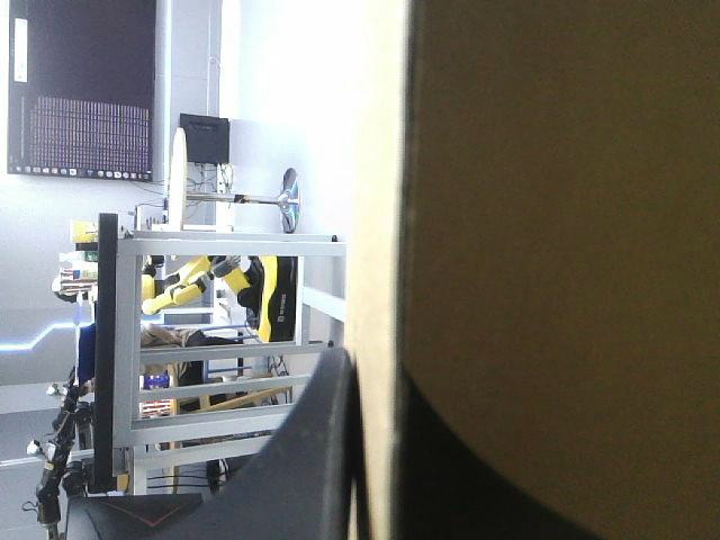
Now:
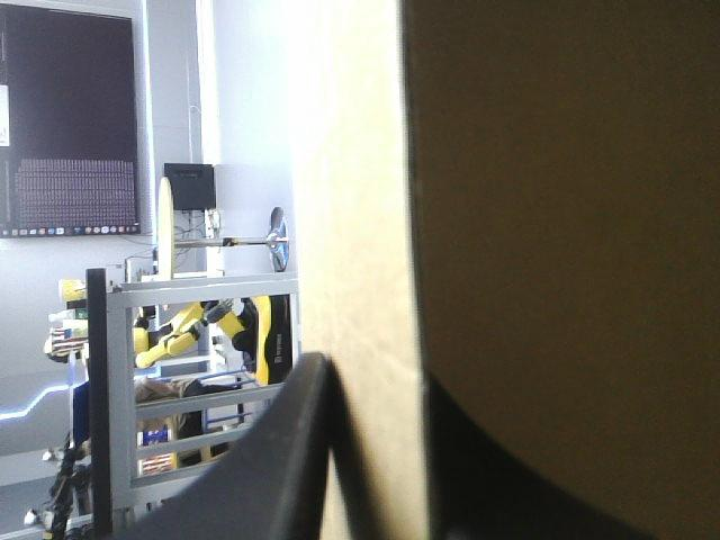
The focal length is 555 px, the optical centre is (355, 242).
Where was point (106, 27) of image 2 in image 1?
out of view
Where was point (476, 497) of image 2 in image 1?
on the gripper
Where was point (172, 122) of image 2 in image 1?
[191, 71]
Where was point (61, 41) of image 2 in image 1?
out of view
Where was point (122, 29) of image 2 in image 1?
out of view
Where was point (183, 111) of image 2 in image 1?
[203, 61]
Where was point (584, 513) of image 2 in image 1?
on the gripper
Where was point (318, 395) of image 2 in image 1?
on the gripper
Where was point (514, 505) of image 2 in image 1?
on the gripper
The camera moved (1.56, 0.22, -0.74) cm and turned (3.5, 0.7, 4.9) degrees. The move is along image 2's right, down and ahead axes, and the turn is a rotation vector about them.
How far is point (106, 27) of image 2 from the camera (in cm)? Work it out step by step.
Match in image 1: out of view, so can't triangulate
Depth ~ 452.6 cm
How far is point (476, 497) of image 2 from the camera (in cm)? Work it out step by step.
Match in image 1: it moves with the camera, so can't triangulate
Depth ~ 6.6 cm
